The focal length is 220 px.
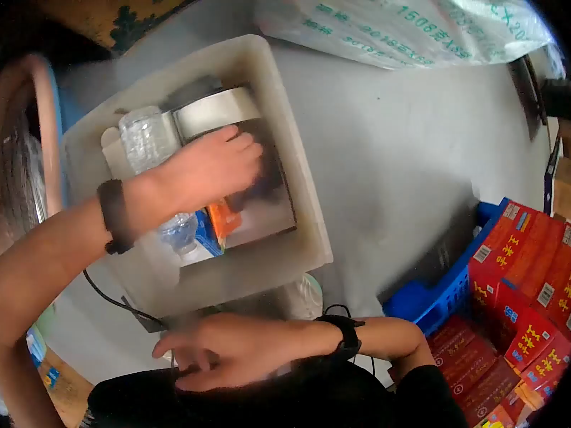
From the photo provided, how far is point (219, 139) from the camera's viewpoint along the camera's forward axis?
22.1 centimetres

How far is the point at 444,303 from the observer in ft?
1.458

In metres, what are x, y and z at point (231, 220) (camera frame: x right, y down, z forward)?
(-0.090, 0.010, 0.356)

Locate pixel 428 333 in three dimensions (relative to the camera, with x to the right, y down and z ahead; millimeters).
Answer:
(412, 333, 456)

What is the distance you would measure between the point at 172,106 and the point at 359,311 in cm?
65.9

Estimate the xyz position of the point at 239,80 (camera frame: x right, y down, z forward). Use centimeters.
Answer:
(-5.7, -17.5, 24.5)

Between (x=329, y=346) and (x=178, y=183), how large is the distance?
8.58 inches

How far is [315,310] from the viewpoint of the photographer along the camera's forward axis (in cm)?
46.1

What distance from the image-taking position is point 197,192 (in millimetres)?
207

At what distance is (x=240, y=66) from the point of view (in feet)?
0.736

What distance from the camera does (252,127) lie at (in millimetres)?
331

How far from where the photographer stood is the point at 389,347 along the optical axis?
0.225 metres

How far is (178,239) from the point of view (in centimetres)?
26.8

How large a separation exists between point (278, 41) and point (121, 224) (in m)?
0.465

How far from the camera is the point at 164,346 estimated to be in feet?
0.562
